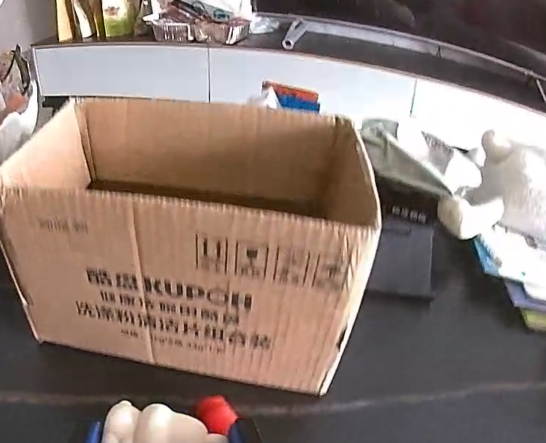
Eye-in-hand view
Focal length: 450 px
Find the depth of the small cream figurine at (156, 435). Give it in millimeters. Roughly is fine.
~103 millimetres
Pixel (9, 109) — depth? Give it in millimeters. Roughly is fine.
~408 millimetres
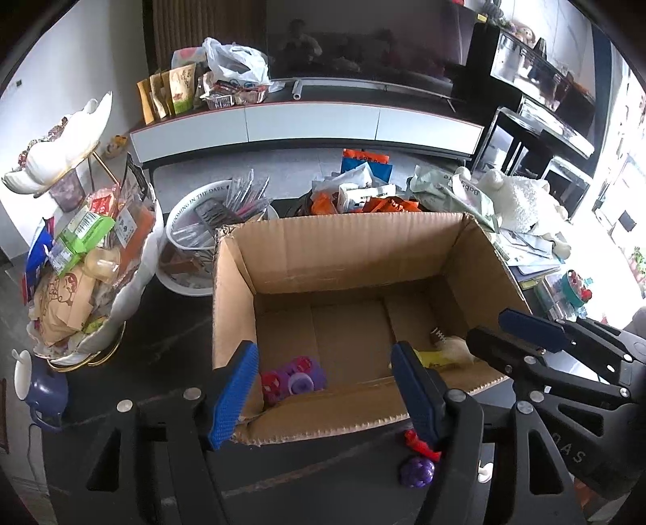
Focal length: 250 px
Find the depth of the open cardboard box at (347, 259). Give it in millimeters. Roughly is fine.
~214 millimetres
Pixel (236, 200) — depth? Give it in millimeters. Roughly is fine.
~322 millimetres
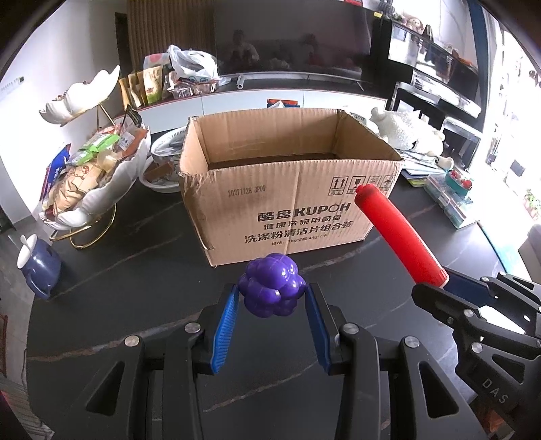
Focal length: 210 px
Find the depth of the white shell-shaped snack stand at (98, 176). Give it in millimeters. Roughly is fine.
~246 millimetres
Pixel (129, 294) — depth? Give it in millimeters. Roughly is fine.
~241 millimetres
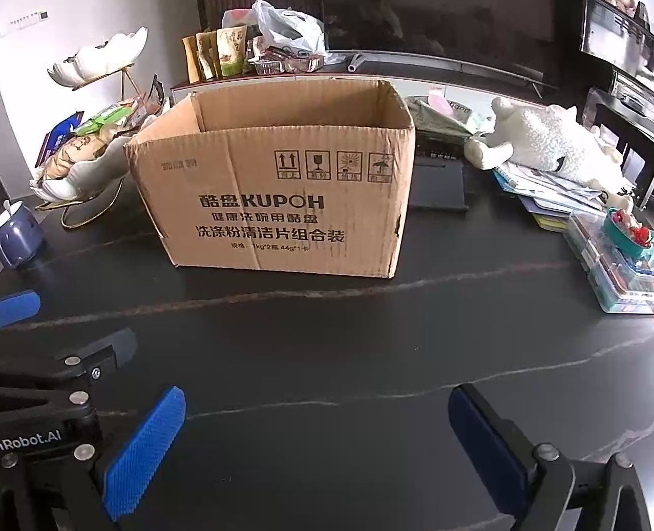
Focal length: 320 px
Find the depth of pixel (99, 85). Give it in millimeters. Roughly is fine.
~1731 millimetres
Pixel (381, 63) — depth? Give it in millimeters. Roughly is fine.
~1345 millimetres
